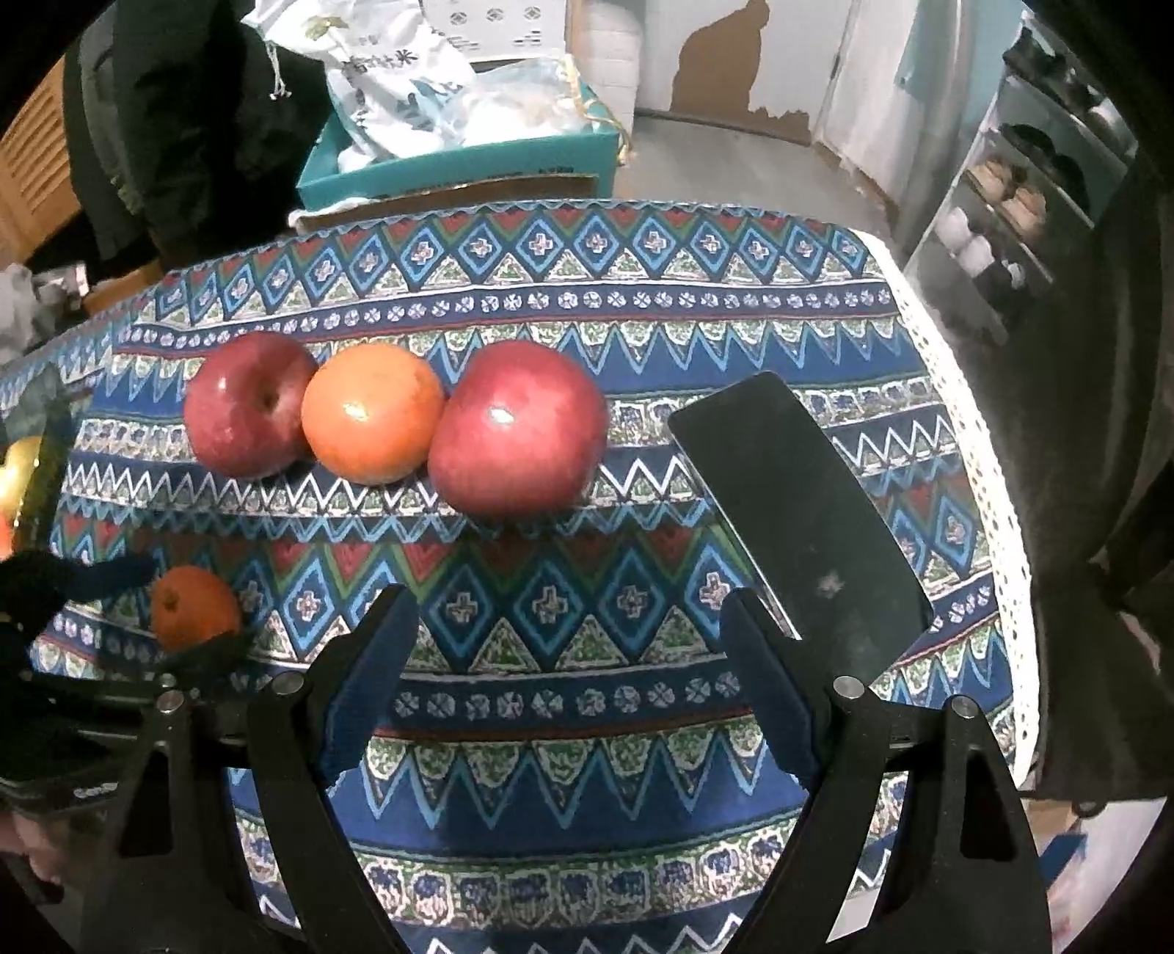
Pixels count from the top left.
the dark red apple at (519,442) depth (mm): 145
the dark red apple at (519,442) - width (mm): 57
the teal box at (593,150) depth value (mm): 385
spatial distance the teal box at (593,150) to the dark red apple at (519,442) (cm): 41
